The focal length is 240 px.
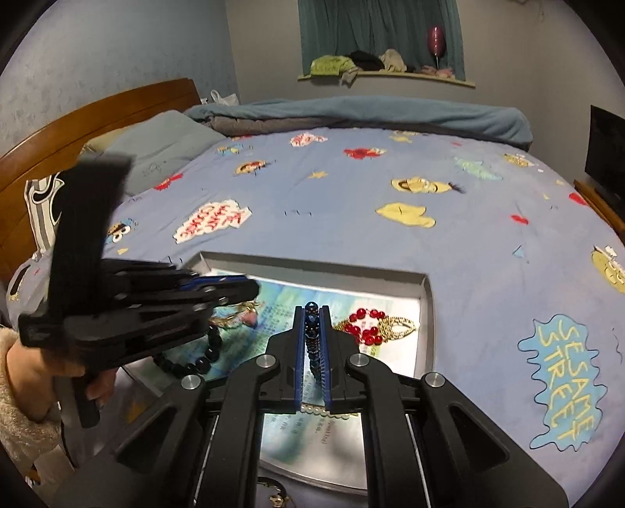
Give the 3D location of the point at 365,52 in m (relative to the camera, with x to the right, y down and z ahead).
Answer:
(0.542, -1.968, 1.653)

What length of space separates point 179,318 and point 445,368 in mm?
202

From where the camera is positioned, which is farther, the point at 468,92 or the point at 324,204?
the point at 468,92

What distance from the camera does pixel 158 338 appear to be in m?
0.098

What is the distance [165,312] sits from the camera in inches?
4.48

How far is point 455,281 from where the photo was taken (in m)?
0.237

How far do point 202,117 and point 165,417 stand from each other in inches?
59.34

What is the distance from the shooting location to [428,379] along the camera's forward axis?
2.64 inches

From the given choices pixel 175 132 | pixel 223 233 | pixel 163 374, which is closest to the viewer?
pixel 163 374

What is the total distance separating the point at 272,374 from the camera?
0.243ft

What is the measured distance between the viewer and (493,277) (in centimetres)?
22.8

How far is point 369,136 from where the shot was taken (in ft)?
2.728

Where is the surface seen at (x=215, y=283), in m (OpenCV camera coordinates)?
(-0.070, 0.021, 0.169)

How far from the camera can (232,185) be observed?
591 mm

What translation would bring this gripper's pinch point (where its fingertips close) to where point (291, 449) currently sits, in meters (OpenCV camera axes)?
(-0.014, 0.104, 0.004)

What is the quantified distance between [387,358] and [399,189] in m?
0.353

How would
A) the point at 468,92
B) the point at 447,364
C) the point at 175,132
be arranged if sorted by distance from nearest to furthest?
the point at 447,364 → the point at 175,132 → the point at 468,92

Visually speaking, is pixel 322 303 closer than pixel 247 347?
No

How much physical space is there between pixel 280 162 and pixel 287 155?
0.245ft

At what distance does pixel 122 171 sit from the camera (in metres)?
0.077

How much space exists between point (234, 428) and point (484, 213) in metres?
0.452

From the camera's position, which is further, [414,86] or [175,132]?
[414,86]

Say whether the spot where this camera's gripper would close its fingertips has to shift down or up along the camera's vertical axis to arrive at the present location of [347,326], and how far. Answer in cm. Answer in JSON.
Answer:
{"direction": "down", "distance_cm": 2.9}

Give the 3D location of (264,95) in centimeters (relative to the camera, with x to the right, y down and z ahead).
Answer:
(-44.6, -160.1, 198.1)

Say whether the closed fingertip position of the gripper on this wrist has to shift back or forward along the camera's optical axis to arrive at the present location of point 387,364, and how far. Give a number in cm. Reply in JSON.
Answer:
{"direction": "forward", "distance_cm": 5.0}

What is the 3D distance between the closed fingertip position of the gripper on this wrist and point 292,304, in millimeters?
126

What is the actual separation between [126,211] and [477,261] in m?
0.837
